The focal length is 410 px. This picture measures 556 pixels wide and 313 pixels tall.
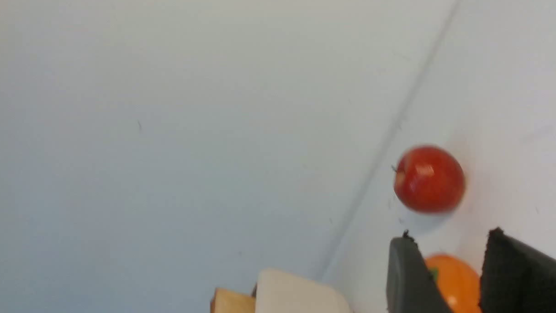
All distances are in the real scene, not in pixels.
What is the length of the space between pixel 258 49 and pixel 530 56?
0.38 m

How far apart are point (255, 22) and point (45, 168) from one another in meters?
0.41

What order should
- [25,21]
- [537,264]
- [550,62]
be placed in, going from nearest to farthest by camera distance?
[537,264]
[550,62]
[25,21]

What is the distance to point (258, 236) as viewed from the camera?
724 mm

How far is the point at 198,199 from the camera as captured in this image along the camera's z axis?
70.1 cm

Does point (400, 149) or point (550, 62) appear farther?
point (400, 149)

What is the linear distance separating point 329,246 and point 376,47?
0.35 meters

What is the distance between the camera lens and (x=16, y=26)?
623 millimetres

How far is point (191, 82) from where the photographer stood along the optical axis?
25.90 inches

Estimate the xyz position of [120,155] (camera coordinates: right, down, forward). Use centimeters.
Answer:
(-25.3, -0.2, 67.5)

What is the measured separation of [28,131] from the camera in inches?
25.87

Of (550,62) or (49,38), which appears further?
(49,38)

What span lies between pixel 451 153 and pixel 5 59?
64.6 cm

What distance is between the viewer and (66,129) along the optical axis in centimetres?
66.0

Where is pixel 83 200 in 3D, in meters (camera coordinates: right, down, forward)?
(-0.317, 0.072, 0.687)

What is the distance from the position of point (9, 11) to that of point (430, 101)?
2.057 feet

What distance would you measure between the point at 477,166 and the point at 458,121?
8.5cm

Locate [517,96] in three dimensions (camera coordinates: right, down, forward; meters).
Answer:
(0.241, -0.061, 0.417)

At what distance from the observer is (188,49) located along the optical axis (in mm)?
647

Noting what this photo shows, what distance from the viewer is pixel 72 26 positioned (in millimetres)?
629

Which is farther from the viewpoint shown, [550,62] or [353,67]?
[353,67]

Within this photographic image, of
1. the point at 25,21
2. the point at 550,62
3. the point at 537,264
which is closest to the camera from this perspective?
the point at 537,264

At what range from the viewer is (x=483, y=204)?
0.42m
